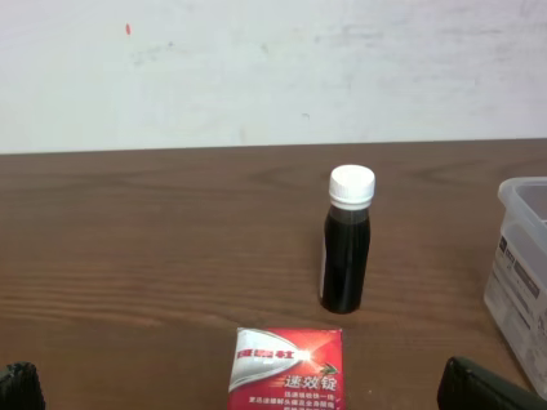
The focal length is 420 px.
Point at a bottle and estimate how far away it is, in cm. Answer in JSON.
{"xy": [346, 246], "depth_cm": 29.8}
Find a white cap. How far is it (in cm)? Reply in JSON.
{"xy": [351, 178], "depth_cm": 27.4}
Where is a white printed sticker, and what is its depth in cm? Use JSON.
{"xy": [529, 320], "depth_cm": 26.9}
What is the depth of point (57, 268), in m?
0.400
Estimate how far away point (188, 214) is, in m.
0.462
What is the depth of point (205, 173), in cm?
53.8
